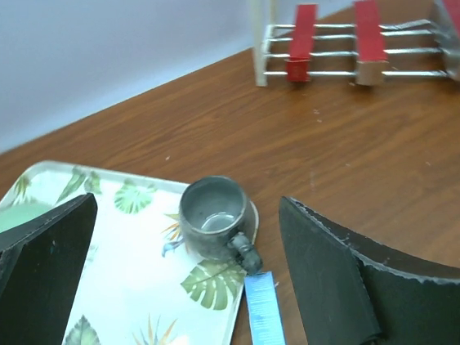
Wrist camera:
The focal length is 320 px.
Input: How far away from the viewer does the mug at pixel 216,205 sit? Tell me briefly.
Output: Roughly 0.442 meters from the viewpoint.
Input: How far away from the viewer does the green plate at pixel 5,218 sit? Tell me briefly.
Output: Roughly 0.523 meters from the viewpoint.
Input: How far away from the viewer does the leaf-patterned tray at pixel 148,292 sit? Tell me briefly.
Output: Roughly 0.412 meters from the viewpoint.
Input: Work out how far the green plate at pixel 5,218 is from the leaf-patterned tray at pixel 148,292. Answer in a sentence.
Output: That's roughly 0.289 meters.
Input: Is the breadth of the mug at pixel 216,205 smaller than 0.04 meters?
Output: No
